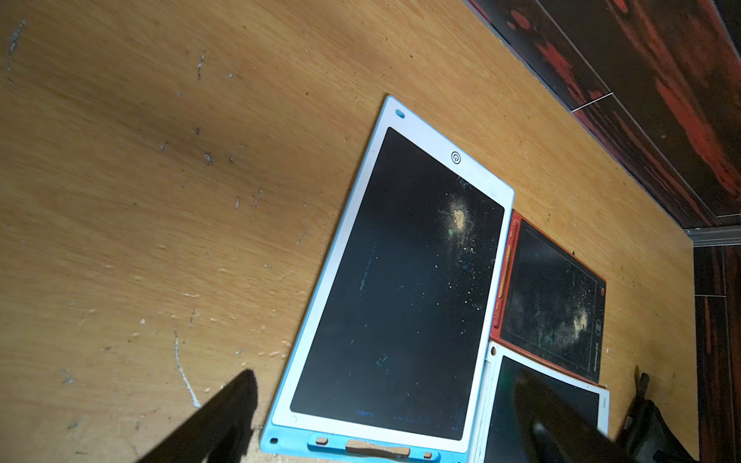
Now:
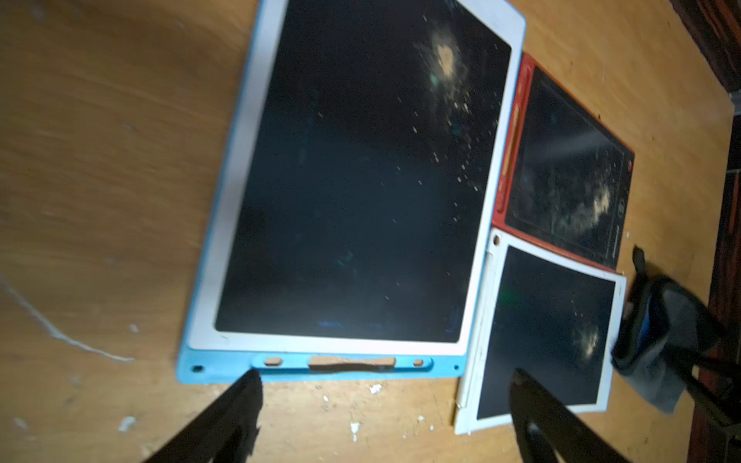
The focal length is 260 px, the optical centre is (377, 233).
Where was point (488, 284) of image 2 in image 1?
[486, 389]
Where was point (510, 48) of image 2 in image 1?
[503, 208]
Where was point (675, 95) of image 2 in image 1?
[637, 234]
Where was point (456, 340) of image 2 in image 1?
[460, 438]
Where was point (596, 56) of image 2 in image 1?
[568, 209]
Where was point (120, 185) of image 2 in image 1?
[255, 302]
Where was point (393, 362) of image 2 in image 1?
[407, 453]
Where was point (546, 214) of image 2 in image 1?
[533, 330]
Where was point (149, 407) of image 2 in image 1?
out of view
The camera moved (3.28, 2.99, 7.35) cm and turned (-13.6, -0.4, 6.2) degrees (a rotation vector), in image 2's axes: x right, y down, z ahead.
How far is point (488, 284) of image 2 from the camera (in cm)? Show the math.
In image 1: (486, 389)
Lens distortion: small, but non-square pixels can throw off triangulation
Depth by eye ≈ 21.8 cm
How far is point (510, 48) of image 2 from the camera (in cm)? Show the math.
In image 1: (503, 208)
Lens distortion: small, but non-square pixels can throw off triangulation
Depth by eye ≈ 21.8 cm
